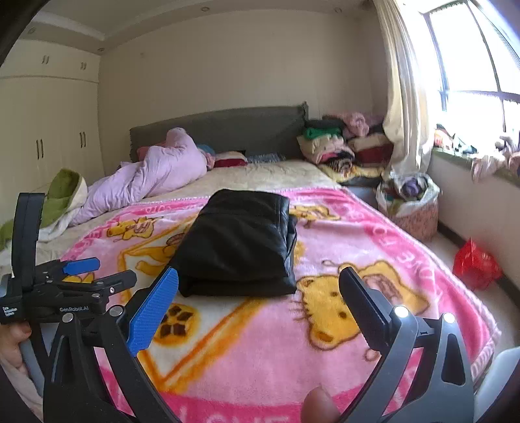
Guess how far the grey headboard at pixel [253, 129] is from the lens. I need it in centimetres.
199.2 centimetres or so.
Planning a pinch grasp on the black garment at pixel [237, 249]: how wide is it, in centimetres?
I'd estimate 20.6 centimetres.
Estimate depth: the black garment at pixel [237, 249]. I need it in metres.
It's about 0.304 metres away.
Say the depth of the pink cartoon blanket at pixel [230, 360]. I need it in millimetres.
Around 197 millimetres.
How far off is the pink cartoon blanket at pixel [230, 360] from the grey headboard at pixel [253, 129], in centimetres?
Best guess: 208.8 centimetres.
